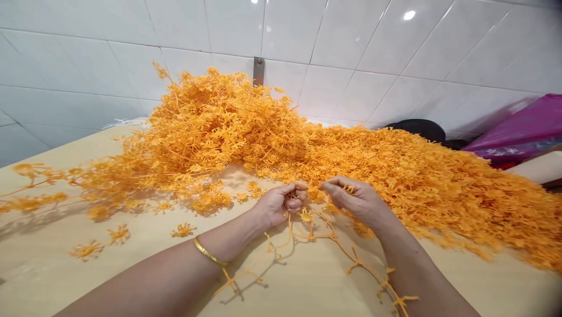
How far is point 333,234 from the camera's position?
0.254m

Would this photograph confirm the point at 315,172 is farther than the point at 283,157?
No

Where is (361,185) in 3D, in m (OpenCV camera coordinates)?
(0.117, 0.053, 0.215)

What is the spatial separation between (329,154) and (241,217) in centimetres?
28.1

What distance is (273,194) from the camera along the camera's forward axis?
237 millimetres

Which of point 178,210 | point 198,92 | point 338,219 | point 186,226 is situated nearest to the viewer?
point 186,226

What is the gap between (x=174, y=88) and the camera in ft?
1.013

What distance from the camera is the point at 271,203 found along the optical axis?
22.6 cm

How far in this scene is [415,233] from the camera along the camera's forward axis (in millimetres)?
290

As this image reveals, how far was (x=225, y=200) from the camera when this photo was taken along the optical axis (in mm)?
253

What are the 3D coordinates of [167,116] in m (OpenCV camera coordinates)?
(-0.287, -0.140, 0.340)

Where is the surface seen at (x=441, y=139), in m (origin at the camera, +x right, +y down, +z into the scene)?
(0.593, -0.093, 0.570)

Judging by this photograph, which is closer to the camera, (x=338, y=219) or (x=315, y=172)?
(x=338, y=219)

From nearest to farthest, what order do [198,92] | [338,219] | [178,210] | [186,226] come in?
[186,226]
[178,210]
[338,219]
[198,92]

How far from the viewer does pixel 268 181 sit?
0.341m

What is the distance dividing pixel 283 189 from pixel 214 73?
0.355m

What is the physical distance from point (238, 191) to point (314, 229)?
17.4 centimetres

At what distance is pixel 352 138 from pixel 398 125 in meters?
0.236

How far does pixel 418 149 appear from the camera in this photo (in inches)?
14.87

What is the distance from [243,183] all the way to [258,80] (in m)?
0.441

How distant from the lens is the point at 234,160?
35.4cm

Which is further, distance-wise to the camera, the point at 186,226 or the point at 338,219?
the point at 338,219

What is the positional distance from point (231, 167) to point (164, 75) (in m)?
0.358
